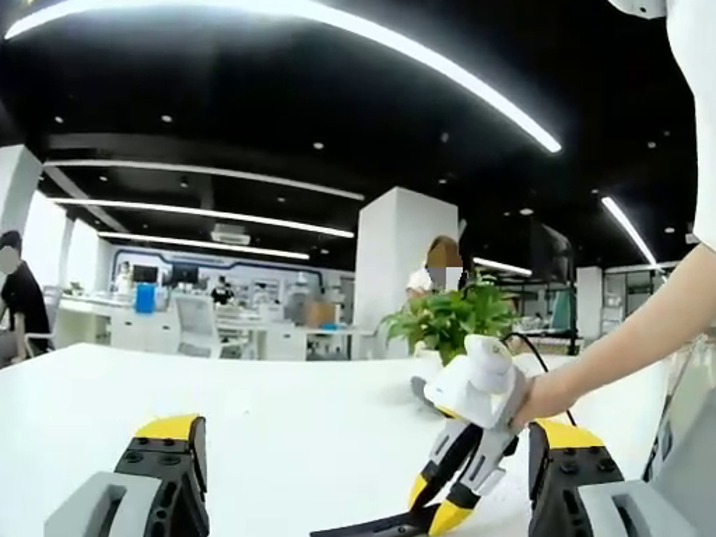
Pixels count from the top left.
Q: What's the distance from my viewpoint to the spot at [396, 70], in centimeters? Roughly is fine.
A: 171
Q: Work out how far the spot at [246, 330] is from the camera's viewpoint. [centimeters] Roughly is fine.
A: 279
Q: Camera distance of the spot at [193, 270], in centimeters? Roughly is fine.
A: 447
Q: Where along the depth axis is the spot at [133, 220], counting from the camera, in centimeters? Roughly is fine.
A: 421
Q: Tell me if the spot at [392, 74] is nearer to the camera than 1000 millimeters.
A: No
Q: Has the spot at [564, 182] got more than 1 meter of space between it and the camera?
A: Yes
